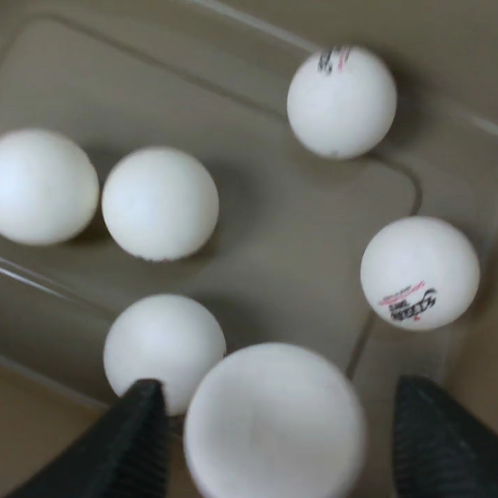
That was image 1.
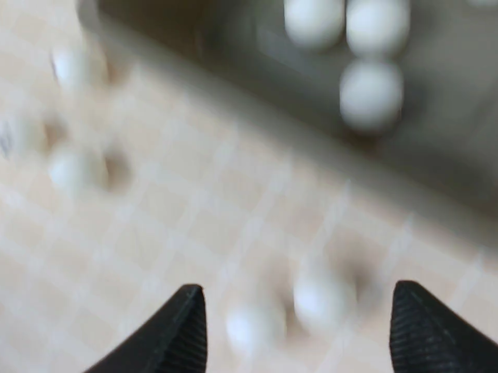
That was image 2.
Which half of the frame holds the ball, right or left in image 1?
Right

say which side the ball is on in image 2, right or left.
Right

